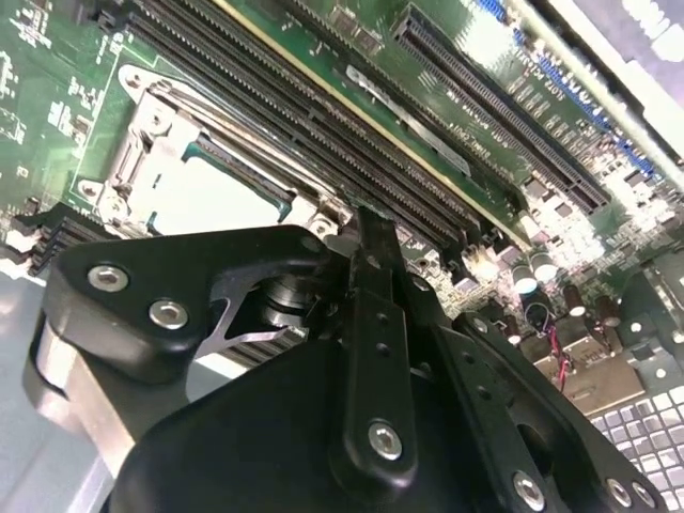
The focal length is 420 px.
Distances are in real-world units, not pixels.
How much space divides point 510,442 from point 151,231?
15.7 centimetres

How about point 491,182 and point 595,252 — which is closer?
point 491,182

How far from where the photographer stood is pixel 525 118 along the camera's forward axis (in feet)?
0.42

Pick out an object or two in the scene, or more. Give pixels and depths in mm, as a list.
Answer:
- cpu (208, 192): 158 mm

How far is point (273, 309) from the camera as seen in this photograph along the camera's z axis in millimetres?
112

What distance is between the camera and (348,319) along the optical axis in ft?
0.30

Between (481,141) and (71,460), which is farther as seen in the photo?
(71,460)

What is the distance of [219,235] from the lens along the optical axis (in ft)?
0.32

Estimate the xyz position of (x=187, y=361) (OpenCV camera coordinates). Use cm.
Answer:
(-2.6, 1.8, 7.1)

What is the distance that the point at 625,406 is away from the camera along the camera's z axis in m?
0.16

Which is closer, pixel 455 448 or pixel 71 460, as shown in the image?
pixel 455 448

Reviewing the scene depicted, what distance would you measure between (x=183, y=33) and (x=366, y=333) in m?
0.11

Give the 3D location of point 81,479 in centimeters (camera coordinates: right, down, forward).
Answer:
(-10.5, 9.1, 17.0)

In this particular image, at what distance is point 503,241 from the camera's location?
0.15 metres

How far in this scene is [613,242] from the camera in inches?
6.35

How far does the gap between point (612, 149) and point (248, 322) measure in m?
0.13

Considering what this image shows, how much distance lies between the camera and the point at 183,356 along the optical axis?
0.07 m

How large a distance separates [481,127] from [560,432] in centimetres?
9.4
